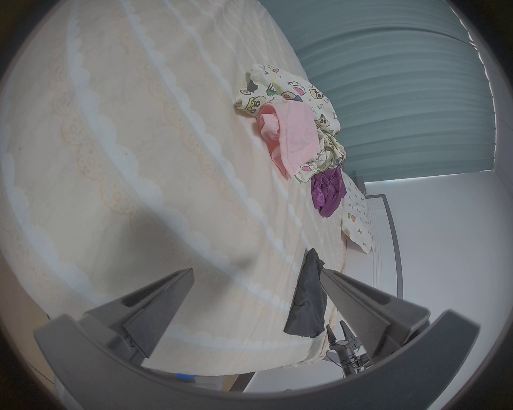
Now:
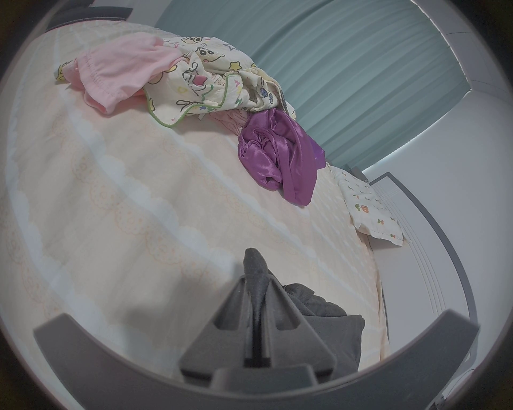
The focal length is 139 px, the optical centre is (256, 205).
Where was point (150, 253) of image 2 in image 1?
[298, 240]
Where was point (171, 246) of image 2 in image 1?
[301, 237]
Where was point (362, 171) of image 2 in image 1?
[365, 183]
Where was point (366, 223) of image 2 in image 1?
[349, 228]
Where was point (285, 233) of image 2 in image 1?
[317, 231]
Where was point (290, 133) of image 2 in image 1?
[337, 186]
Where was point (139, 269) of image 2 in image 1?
[297, 245]
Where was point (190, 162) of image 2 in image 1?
[303, 202]
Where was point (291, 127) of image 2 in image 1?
[339, 184]
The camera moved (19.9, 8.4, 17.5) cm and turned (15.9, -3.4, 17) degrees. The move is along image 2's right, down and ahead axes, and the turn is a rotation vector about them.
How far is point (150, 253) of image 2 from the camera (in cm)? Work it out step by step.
Same point in image 1: (298, 240)
Lens distortion: too large to triangulate
Depth ≈ 7.0 cm
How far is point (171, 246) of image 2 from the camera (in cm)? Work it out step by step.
Same point in image 1: (301, 237)
Lens distortion: too large to triangulate
Depth ≈ 8.1 cm
